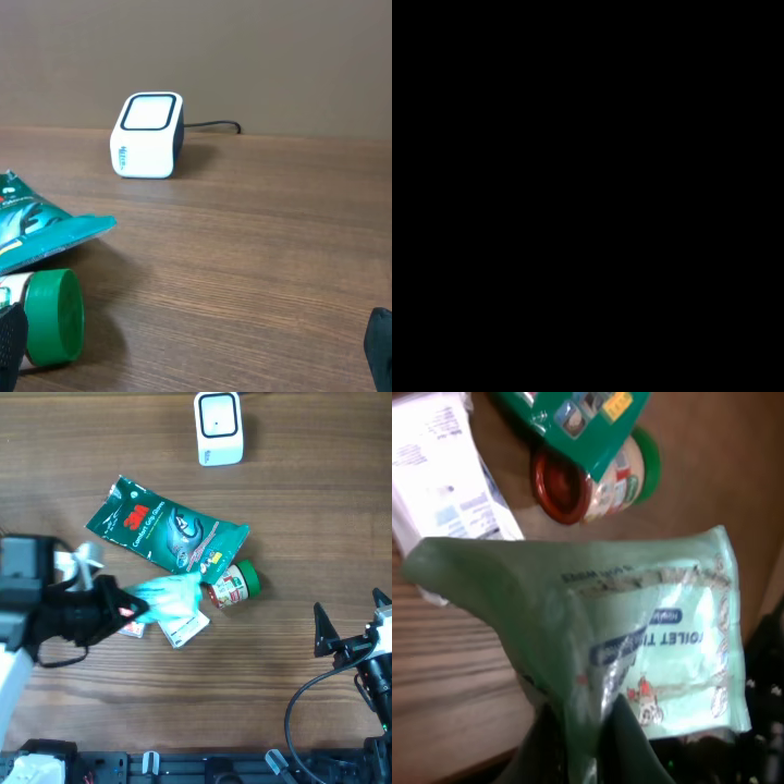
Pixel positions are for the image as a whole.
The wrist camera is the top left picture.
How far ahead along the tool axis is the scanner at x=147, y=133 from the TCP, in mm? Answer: about 394 millimeters
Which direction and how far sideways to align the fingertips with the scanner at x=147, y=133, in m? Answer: 0.068 meters to the left
